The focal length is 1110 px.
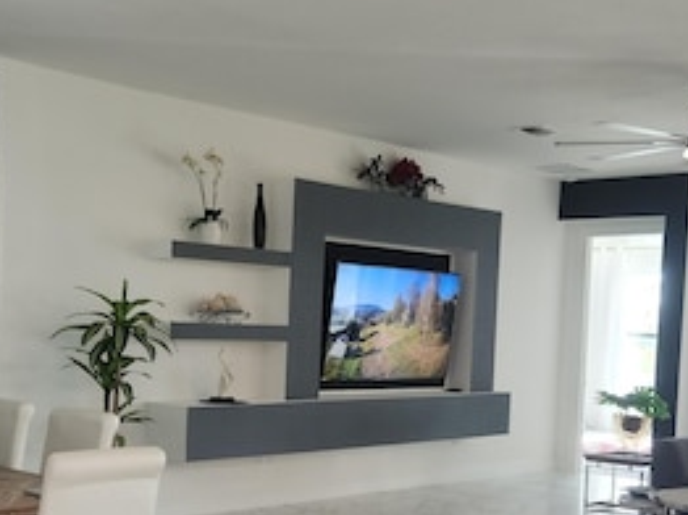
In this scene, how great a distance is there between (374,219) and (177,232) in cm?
170

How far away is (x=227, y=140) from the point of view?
7650 mm

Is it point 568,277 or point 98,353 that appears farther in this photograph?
point 568,277

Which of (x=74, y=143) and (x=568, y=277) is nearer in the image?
(x=74, y=143)

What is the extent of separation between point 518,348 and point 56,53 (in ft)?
17.9

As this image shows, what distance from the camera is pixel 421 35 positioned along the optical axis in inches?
219

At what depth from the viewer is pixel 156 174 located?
719 cm

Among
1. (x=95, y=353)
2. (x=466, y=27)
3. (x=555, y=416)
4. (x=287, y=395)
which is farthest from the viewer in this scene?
(x=555, y=416)

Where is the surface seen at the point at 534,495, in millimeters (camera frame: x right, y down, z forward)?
(1555, 1944, 8992)

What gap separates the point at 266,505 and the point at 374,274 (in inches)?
77.3

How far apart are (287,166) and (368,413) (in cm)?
188

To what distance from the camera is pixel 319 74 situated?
6514mm

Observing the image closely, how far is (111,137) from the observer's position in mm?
6939

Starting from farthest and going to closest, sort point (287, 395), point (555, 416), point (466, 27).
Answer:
point (555, 416)
point (287, 395)
point (466, 27)

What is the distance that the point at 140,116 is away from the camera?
711cm

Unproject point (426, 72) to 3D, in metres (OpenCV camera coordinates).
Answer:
(0.45, -1.00, 6.33)

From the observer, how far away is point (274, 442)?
744cm

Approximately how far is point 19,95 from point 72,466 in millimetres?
3779

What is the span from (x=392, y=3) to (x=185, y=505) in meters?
3.78

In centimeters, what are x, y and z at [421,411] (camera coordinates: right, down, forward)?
(60, 120, 861)

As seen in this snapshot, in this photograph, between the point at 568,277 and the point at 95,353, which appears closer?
the point at 95,353

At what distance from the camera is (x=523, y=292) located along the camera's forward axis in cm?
1024

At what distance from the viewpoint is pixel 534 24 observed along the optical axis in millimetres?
5285
